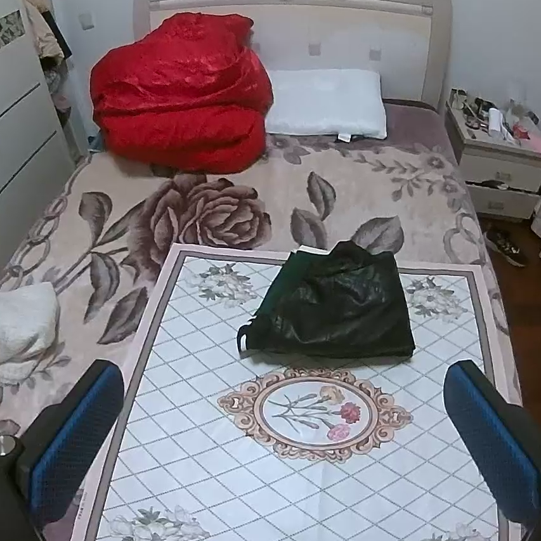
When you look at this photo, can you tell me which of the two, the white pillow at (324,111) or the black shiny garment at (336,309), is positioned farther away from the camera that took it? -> the white pillow
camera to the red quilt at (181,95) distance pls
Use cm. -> 110.7 centimetres
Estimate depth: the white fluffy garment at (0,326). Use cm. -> 70.4 centimetres
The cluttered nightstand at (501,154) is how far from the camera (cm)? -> 140.1 centimetres
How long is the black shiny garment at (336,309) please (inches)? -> 11.8 inches
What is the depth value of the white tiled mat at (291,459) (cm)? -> 63.8 centimetres
